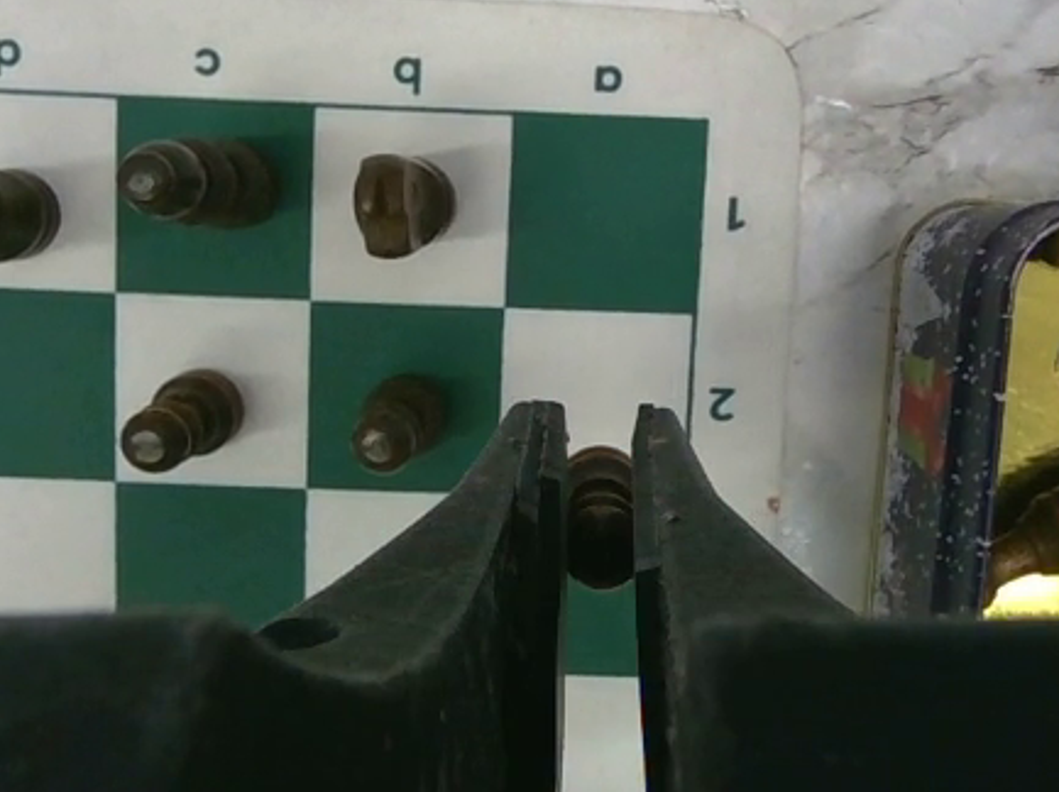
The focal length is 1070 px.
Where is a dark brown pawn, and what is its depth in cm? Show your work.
Position in the image: (184, 424)
Edge pixels: (121, 451), (239, 391)
Apparent size = √((239 − 121)² + (451 − 391)²) = 132 px
True size ≈ 2.5 cm
Distance = focal length × true size / apparent size = 1070 × 2.5 / 132 = 20.3 cm
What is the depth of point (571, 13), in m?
0.20
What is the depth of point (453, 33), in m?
0.20
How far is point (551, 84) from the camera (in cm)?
20.1
